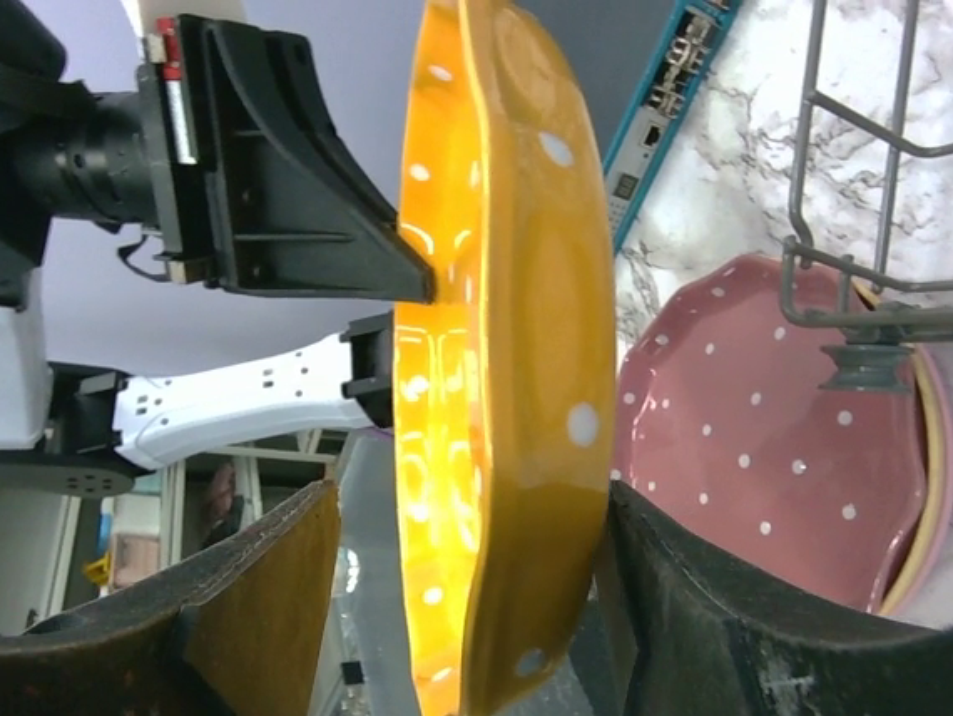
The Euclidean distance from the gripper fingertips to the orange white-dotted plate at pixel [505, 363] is 2.3 inches.
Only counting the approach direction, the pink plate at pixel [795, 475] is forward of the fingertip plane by 3.3 inches.
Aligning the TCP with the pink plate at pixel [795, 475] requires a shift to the right.
